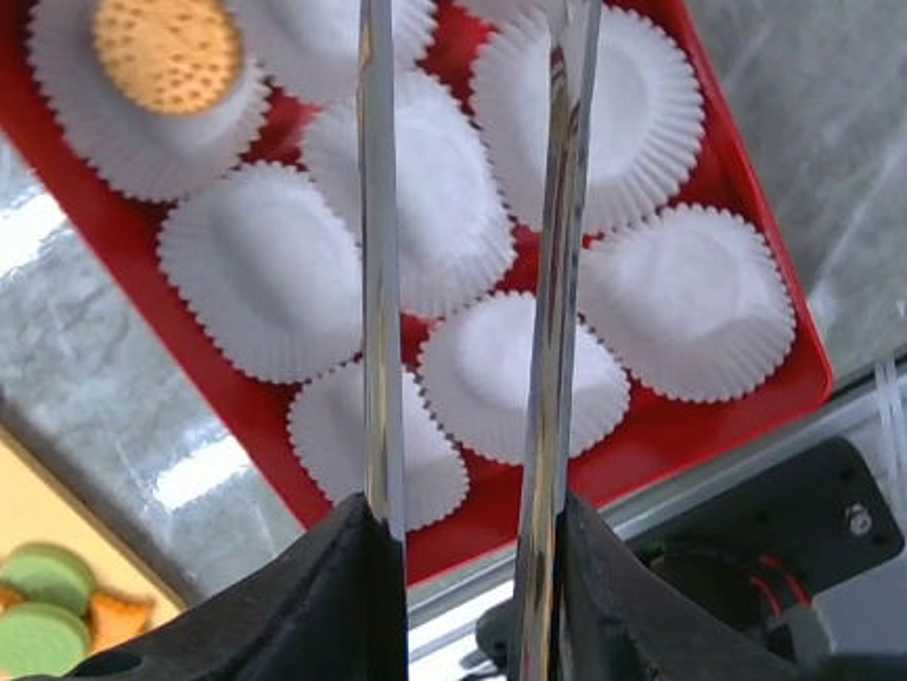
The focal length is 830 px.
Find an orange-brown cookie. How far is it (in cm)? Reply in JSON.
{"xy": [166, 34], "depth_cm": 28.1}
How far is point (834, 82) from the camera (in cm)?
30.0
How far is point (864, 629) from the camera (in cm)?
41.0
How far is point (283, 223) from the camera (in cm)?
31.6
